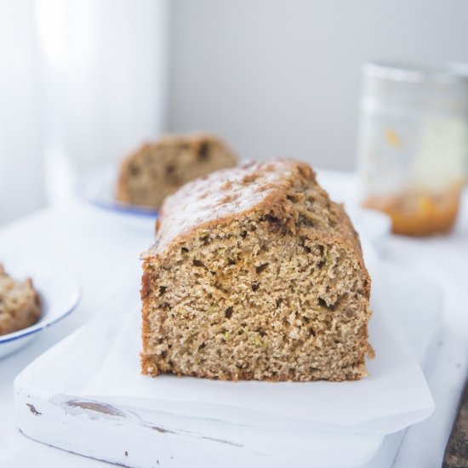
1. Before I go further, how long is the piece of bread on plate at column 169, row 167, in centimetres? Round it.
10
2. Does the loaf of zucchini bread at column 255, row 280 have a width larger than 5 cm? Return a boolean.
true
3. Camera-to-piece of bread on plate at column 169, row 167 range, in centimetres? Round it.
83
